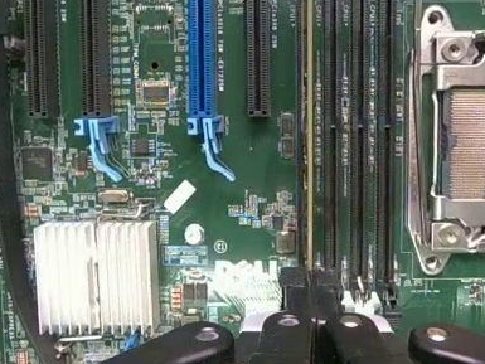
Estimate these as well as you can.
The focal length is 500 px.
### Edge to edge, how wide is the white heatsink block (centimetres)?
Around 4 cm.

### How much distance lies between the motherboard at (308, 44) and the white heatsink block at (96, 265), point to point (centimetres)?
Around 11 cm.

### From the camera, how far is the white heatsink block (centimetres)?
Around 19 cm.

